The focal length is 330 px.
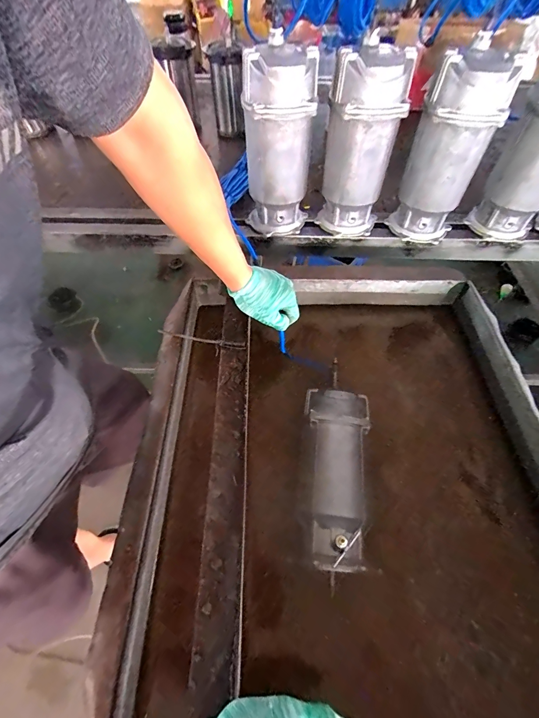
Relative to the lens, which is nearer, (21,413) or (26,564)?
(21,413)

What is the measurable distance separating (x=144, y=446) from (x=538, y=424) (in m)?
0.571

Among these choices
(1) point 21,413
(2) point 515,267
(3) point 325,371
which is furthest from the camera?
(2) point 515,267

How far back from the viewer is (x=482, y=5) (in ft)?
2.318

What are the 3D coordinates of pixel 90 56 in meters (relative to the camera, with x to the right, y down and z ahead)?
(-0.129, -0.218, 0.236)

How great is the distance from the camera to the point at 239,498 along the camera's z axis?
416mm

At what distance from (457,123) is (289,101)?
280mm

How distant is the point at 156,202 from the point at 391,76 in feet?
1.438

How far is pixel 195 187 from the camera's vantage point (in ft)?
1.219

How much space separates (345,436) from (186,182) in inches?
17.53

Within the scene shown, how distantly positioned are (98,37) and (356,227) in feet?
1.922

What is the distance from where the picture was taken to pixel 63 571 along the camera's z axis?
47.0 cm

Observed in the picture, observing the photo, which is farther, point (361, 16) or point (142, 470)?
point (361, 16)

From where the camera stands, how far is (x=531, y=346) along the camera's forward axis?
1.574 m

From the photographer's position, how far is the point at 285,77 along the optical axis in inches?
20.58

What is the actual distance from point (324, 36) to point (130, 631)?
1.257 metres

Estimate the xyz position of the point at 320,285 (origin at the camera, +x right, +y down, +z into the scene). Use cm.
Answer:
(10.3, -15.1, 66.8)

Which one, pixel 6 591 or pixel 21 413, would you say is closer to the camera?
pixel 21 413

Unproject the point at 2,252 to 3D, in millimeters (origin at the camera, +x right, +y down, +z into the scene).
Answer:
(-185, -74, 227)

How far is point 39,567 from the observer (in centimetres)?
42.4

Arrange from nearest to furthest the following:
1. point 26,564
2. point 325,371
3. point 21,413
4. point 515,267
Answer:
point 21,413, point 26,564, point 325,371, point 515,267

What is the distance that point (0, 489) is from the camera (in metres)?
0.311

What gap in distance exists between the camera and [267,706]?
268 millimetres
